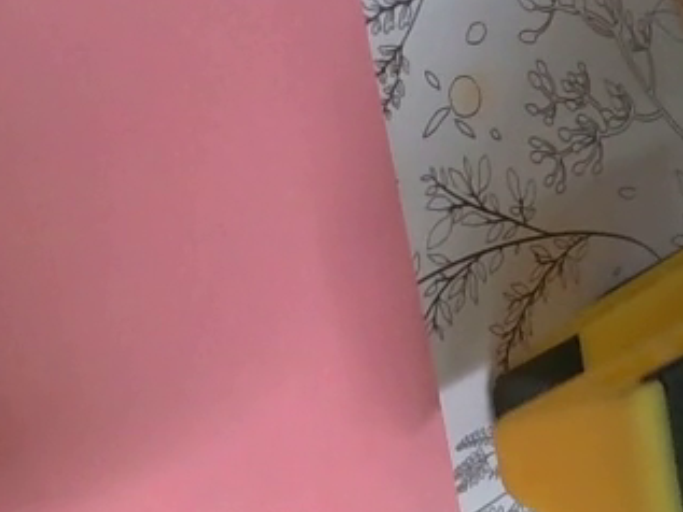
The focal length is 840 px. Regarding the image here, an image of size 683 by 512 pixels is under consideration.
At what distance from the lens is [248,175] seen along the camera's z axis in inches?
5.96

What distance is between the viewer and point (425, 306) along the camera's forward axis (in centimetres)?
17.7

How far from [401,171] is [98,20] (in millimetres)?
67

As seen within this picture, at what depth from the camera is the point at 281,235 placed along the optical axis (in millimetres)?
156

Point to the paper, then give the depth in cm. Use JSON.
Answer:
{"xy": [110, 229], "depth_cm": 13.6}

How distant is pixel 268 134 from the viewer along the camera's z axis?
0.504ft

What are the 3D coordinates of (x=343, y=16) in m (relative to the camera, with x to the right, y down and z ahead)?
(0.000, -0.045, 0.163)

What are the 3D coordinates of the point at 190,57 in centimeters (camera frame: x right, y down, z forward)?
(-2.6, -3.4, 14.4)

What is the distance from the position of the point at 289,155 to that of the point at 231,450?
5.5cm

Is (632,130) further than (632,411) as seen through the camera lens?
Yes

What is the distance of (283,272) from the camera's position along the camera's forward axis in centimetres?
15.7

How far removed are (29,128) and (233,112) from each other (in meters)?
0.036

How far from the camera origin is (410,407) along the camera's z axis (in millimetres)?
175

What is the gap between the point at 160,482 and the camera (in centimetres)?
14.2

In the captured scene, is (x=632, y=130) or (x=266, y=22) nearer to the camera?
(x=266, y=22)

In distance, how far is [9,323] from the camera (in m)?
0.126

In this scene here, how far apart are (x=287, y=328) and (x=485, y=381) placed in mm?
54

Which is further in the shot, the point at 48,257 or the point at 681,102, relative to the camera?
the point at 681,102
